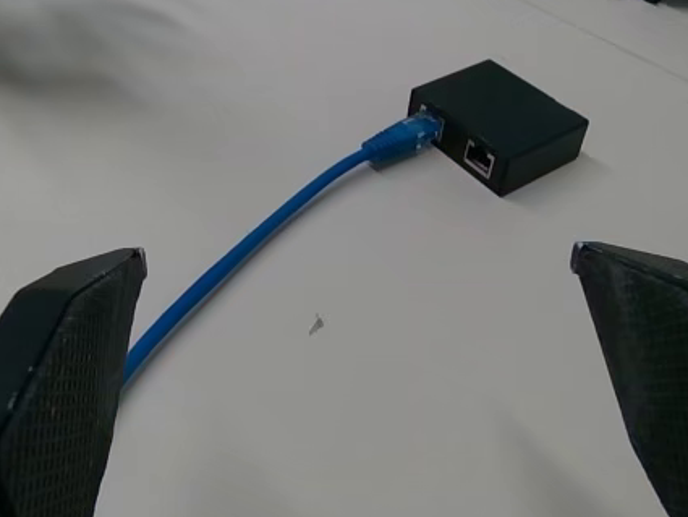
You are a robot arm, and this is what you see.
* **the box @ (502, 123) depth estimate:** 24.6cm.
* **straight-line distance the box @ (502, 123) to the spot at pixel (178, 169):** 12.5cm.
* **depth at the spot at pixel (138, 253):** 10.1cm.
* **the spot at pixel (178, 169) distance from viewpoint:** 24.2cm.
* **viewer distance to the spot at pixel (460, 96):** 25.7cm.
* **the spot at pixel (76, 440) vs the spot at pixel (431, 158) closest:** The spot at pixel (76, 440).
